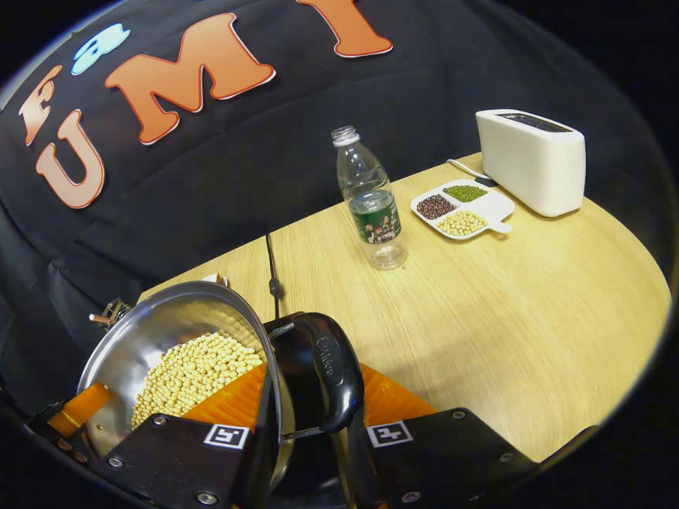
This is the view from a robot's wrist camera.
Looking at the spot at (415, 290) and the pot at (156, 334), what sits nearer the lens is the pot at (156, 334).
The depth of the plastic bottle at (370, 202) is 29 centimeters.
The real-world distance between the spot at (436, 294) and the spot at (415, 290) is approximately 3 centimeters.
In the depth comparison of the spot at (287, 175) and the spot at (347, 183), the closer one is the spot at (347, 183).
